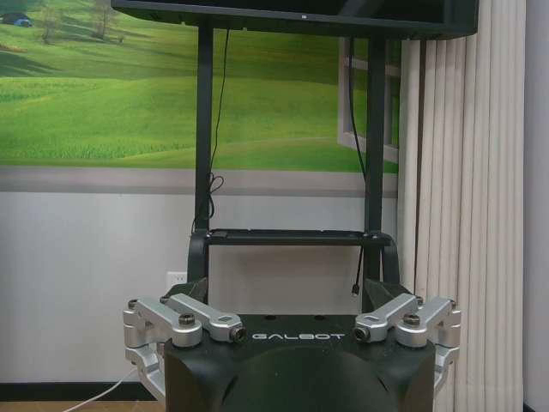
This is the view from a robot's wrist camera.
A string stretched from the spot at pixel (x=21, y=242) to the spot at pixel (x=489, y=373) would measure 61 in.
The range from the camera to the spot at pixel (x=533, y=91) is 40 in.
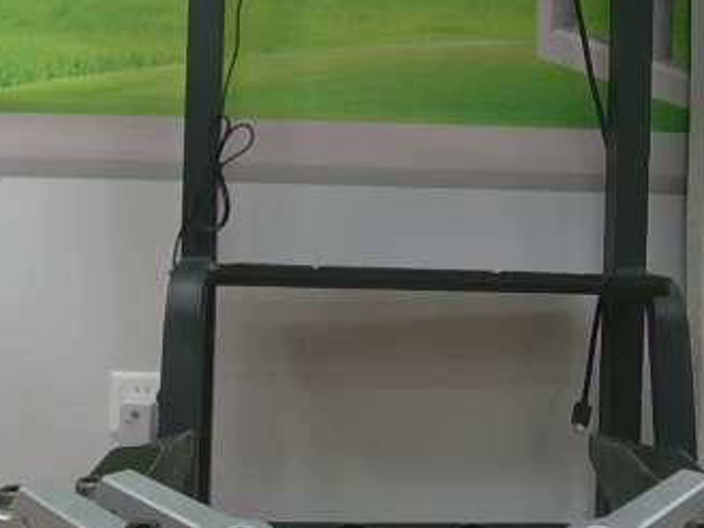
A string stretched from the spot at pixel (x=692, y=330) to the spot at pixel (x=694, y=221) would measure 5 in.
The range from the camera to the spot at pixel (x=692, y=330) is 42 in.
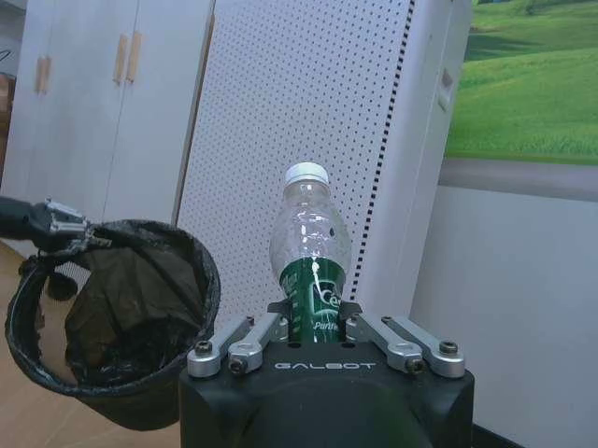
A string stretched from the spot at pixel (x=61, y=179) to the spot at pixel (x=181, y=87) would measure 31 in.
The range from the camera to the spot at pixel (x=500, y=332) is 38 in.
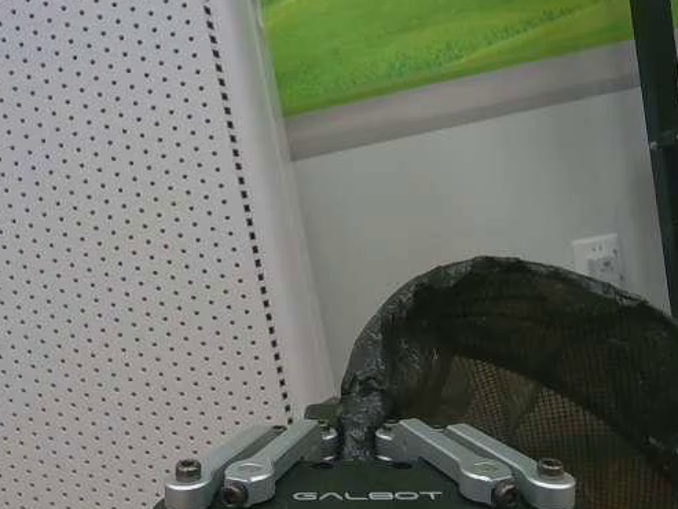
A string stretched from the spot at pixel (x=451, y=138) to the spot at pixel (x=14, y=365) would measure 32 in.
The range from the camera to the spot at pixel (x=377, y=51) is 41 in.
